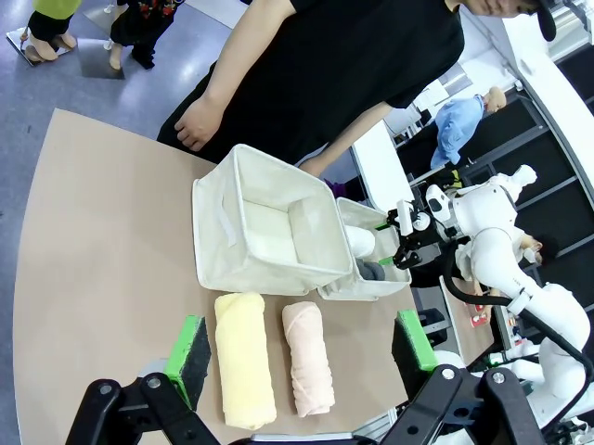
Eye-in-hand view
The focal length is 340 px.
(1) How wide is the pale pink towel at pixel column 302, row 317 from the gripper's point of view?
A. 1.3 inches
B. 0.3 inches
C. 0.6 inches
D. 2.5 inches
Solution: D
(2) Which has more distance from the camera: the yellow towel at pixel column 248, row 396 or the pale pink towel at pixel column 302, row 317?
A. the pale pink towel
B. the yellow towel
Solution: A
